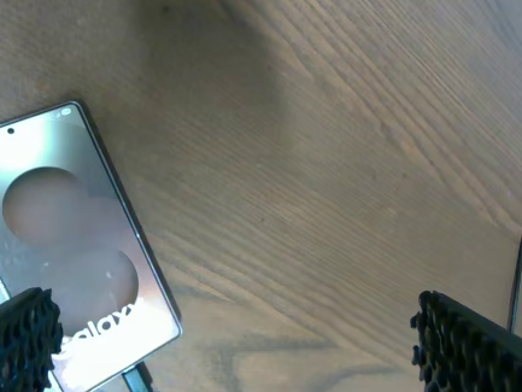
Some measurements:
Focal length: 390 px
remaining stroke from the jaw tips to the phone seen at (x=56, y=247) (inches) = 4.6
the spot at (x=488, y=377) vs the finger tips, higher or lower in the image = lower
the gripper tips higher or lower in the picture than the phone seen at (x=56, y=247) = lower
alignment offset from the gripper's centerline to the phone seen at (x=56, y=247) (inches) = left by 4.4 / down by 2.7
